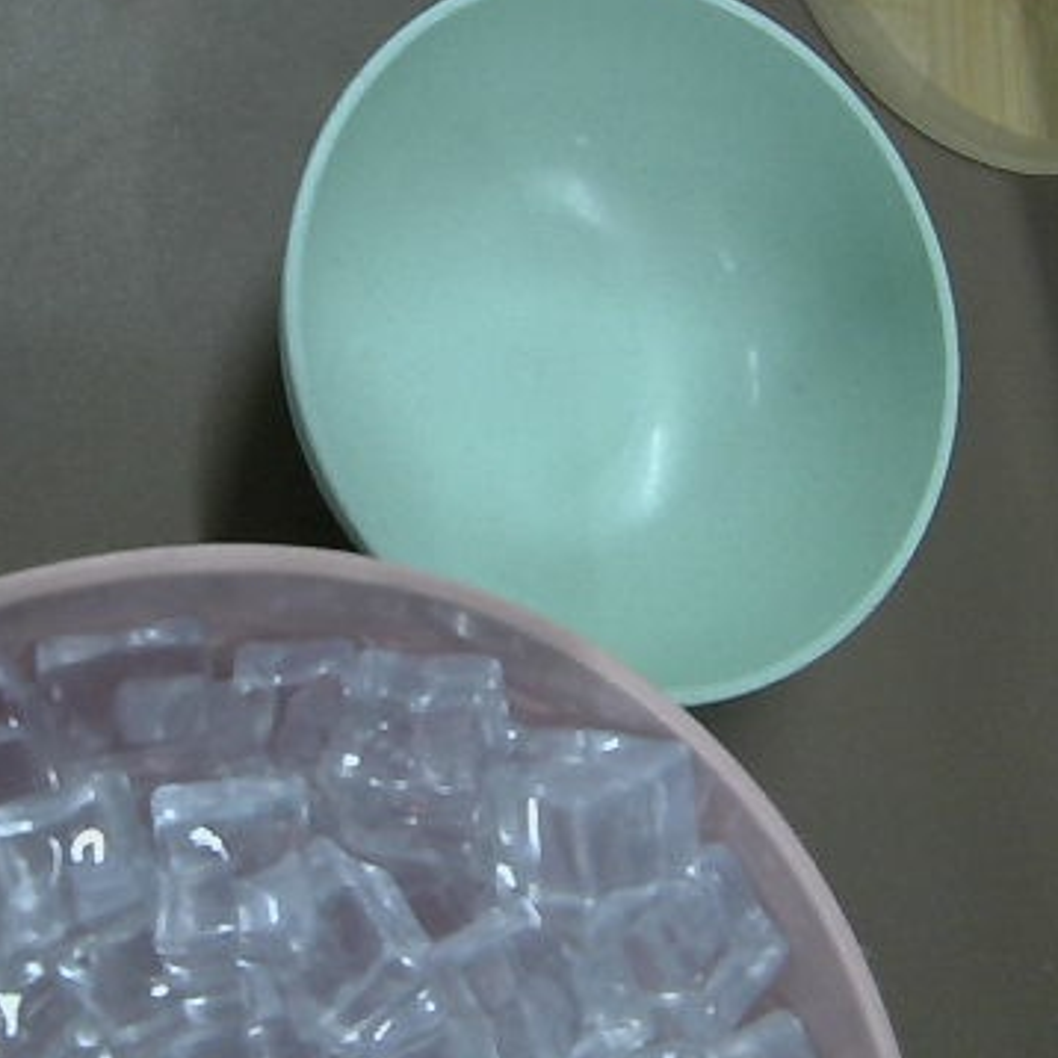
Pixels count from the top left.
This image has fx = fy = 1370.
Tell me how wide the ice @ (690, 938) is.
=> About 2.2 centimetres
What's the depth to the ice @ (690, 938)?
=> About 19.9 centimetres
